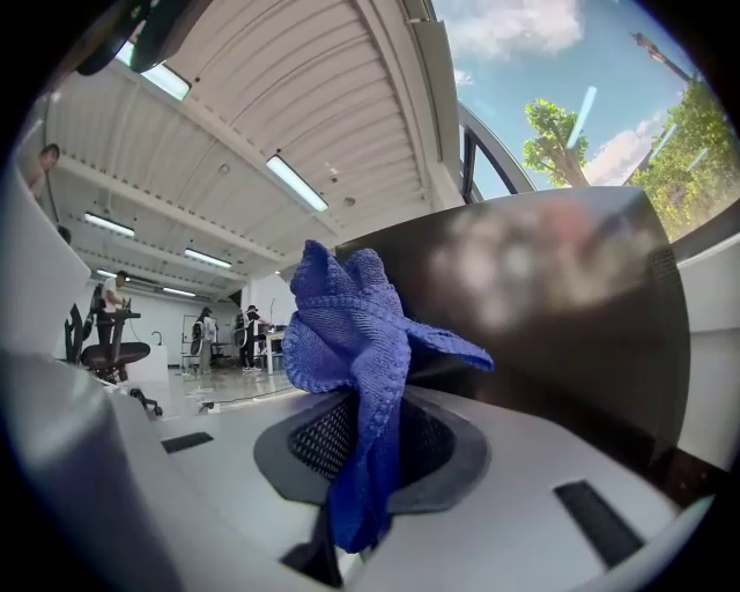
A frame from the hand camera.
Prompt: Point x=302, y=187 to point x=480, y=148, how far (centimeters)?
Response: roughly 218.6 cm

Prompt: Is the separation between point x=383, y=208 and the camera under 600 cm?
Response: Yes

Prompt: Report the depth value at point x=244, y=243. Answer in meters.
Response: Looks like 3.267 m.

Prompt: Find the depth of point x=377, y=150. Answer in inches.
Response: About 80.9 in.

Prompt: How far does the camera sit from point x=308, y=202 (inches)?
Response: Close to 98.0 in.

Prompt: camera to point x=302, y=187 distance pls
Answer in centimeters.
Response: Looks like 210.2 cm.

